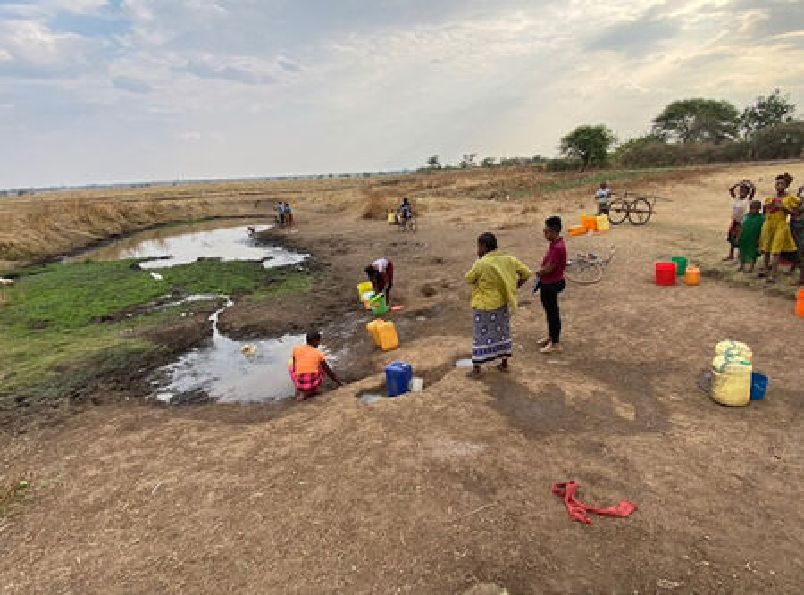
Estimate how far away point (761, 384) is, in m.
5.055
